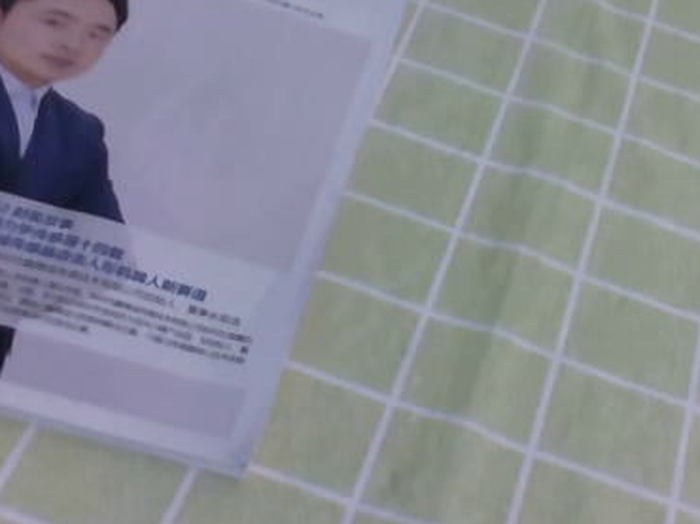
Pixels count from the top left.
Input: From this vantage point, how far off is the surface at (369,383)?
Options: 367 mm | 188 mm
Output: 367 mm
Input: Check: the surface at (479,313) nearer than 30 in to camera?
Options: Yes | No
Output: Yes
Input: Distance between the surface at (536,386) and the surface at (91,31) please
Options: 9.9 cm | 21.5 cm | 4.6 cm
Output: 21.5 cm
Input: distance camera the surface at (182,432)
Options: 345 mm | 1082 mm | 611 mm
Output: 345 mm
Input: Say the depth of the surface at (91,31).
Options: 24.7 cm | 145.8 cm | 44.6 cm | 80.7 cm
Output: 44.6 cm
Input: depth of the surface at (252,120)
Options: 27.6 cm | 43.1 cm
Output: 43.1 cm
